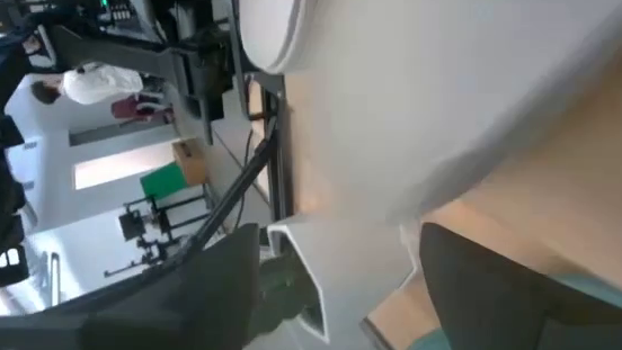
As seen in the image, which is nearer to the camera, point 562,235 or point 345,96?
point 345,96

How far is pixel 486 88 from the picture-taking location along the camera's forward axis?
0.126 m

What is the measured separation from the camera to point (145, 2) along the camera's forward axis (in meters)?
0.736

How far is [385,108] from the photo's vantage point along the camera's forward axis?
17.1 cm

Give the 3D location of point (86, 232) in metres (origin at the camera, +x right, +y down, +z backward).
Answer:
(-3.686, 0.942, -5.948)

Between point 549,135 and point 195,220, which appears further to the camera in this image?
point 195,220

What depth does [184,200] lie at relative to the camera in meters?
6.783

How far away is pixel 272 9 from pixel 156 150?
7155mm

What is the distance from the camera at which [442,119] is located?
14.6cm

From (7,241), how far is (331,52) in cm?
31.1

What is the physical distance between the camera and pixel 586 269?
0.261m

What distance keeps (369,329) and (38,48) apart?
0.692 m

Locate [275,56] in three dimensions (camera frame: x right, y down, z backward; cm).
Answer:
(-1.9, -6.2, -19.1)

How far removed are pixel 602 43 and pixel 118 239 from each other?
6.964m

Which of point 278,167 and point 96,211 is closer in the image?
point 278,167

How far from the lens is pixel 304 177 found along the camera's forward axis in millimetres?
660

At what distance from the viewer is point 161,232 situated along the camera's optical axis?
6.580 meters

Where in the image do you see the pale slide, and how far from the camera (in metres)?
(426, 114), 0.152 metres
